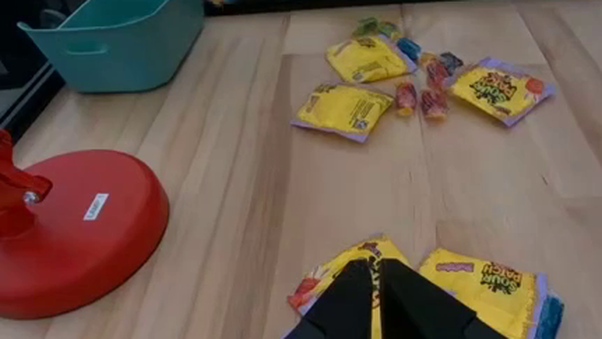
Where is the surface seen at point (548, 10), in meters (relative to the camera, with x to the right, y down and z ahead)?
(0.297, -0.191, 0.539)

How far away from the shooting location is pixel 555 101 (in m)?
0.41

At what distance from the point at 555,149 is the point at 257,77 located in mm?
299

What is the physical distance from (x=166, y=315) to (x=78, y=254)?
7.2 cm

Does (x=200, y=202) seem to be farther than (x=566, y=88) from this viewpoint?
No

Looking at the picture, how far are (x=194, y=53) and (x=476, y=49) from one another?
0.32 meters

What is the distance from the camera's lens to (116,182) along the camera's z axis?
0.35 m

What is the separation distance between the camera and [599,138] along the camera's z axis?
1.184 feet

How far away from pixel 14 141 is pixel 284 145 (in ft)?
0.88

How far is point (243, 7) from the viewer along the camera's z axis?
2.038 ft

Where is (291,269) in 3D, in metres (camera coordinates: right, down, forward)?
(-0.006, 0.068, 0.302)

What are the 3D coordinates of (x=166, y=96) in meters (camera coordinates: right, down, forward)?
(-0.139, -0.075, 0.487)

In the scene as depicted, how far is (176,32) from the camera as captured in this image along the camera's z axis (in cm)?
50.7

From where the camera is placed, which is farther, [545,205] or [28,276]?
[545,205]

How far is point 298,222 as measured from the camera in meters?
0.33

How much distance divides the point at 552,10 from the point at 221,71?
0.40 m

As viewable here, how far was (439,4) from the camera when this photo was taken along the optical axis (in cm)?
58.2

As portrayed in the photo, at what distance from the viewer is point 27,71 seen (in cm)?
227.1

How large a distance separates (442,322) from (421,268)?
0.23 m

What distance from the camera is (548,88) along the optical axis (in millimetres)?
409

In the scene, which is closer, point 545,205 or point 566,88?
point 545,205

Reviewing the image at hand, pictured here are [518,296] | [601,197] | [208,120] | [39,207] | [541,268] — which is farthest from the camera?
[208,120]

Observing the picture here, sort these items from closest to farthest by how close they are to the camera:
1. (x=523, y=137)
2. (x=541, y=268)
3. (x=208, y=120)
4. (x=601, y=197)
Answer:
1. (x=541, y=268)
2. (x=601, y=197)
3. (x=523, y=137)
4. (x=208, y=120)
